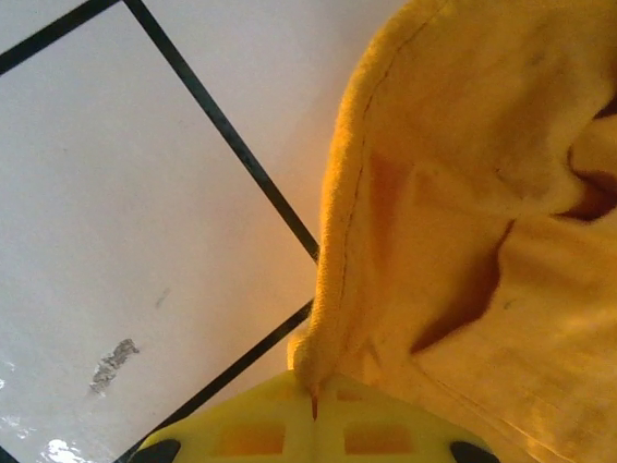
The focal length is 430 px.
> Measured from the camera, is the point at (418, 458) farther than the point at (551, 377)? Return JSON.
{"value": false}
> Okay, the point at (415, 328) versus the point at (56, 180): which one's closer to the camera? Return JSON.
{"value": "point at (56, 180)"}
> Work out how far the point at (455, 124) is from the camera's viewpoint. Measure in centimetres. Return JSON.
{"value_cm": 12.9}
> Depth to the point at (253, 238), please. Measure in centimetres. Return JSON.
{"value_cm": 12.4}
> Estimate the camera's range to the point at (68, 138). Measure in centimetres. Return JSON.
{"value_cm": 10.8}
